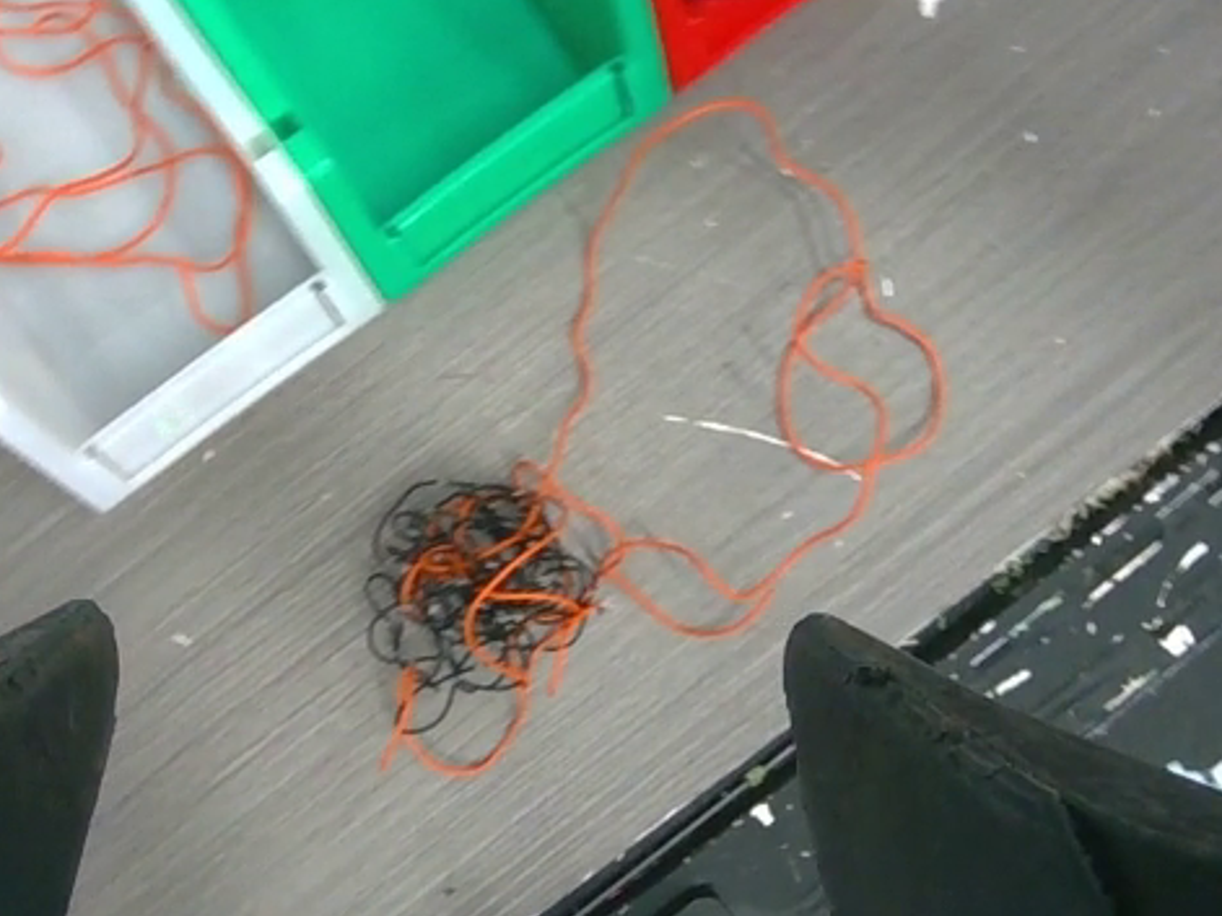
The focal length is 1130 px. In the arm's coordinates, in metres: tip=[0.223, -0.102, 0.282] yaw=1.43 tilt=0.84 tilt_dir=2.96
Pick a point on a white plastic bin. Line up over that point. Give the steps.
White plastic bin: at (79, 361)
Spot straight below the gripper: (424, 512)
Offset right in the image ≈ -0.125 m
Offset up in the image ≈ 0.054 m
Image right, in the arm's axes = (cos(yaw), sin(yaw)) = (cos(1.43), sin(1.43)) = (0.140, 0.990)
Image up, in the arm's axes = (-sin(yaw), cos(yaw)) = (-0.990, 0.140)
Move = offset right * image right + offset up * image up = -0.125 * (0.140, 0.990) + 0.054 * (-0.990, 0.140) = (-0.071, -0.116) m
New position = tip + move = (0.223, -0.102) + (-0.071, -0.116) = (0.152, -0.218) m
Length of the move = sqrt((-0.071)^2 + (-0.116)^2) = 0.136 m
Lined up to begin with (within 0.02 m)? 0.136 >= 0.02, so no
